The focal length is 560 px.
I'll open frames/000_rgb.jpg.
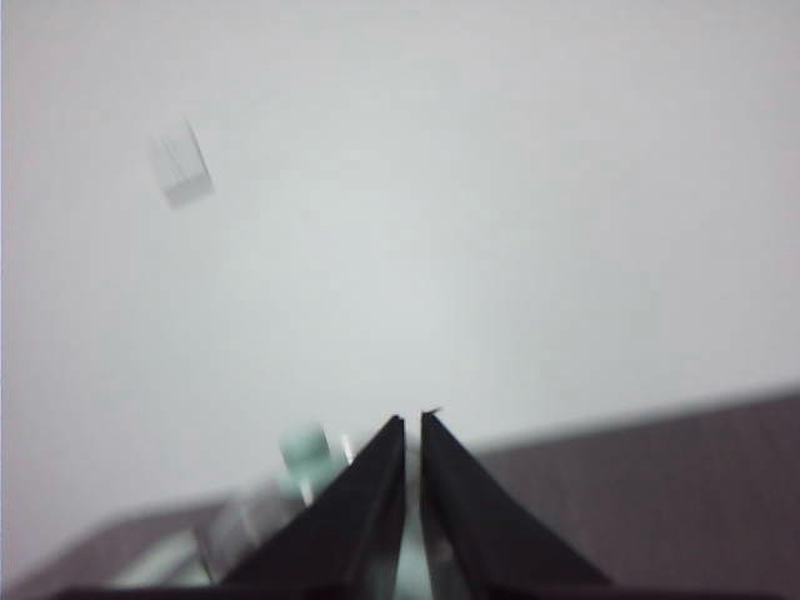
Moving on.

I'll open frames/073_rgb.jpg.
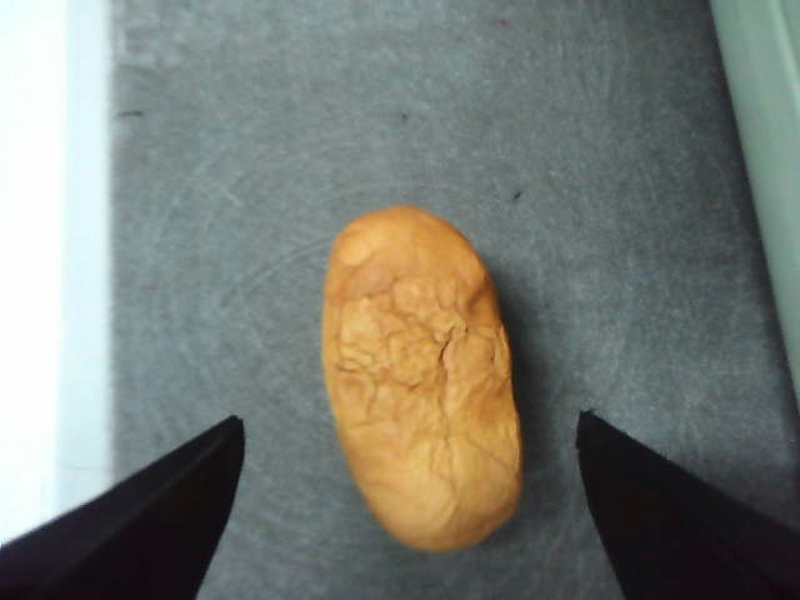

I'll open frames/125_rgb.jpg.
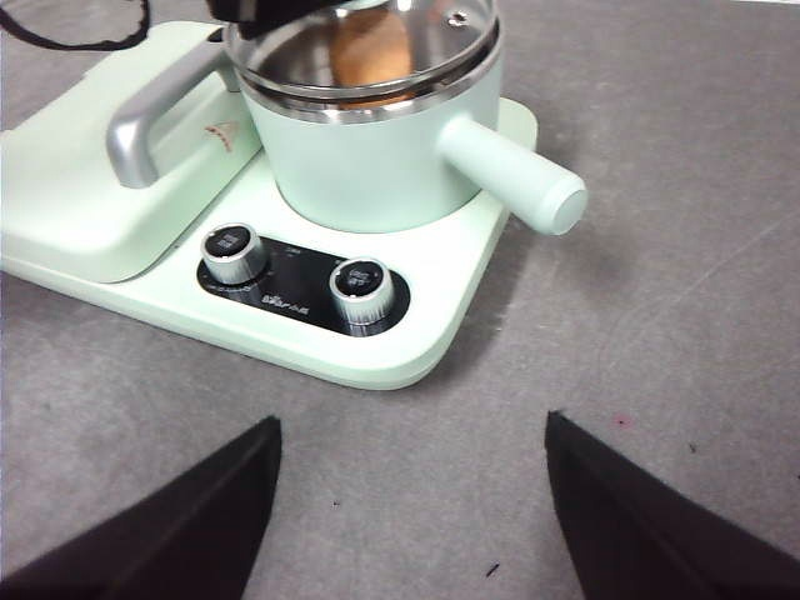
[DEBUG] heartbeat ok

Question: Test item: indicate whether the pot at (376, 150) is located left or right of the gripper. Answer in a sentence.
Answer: It's left for the pot at (376, 150).

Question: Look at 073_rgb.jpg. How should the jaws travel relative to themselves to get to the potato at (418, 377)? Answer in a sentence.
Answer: Travel 0.1 cm right, 0.1 cm up and 2.3 cm forward.

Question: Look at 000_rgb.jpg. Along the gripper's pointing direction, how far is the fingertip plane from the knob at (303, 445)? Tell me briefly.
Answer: Around 20.9 cm forward.

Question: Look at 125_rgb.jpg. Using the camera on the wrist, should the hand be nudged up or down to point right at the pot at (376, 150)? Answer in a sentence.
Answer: Go up to aim at the pot at (376, 150).

